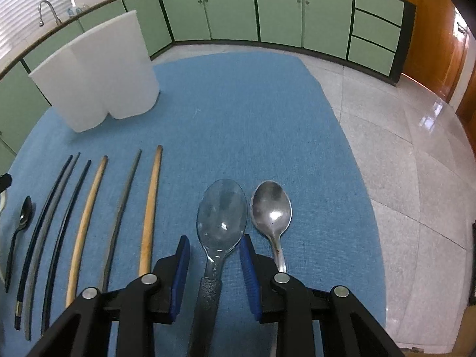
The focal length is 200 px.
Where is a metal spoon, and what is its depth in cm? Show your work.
Position in the image: (272, 212)
Opposite edges: (253, 224), (287, 227)
Size in the image = √((287 - 253)² + (227 - 224)²) = 34 px
Physical size ≈ 2.3 cm
Depth = focal length × physical size / size in the image = 200 × 2.3 / 34 = 13.5 cm
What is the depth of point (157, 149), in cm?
18.2
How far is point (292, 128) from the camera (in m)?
0.17
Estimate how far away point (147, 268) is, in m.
0.13
